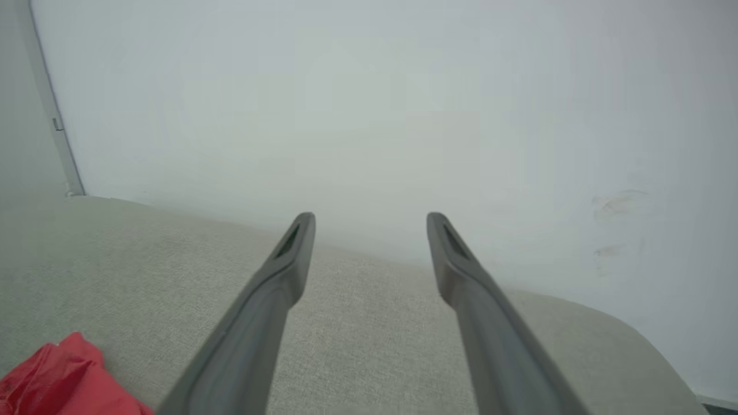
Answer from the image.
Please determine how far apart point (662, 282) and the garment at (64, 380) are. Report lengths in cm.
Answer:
85.9 centimeters
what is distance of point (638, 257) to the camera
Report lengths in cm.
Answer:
51.1 centimeters
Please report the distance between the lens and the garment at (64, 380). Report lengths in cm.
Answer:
19.4 centimeters
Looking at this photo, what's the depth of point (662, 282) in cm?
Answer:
51.4 centimeters
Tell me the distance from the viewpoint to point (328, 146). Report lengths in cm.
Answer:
59.7 centimeters
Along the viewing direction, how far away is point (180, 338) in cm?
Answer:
27.6 centimeters
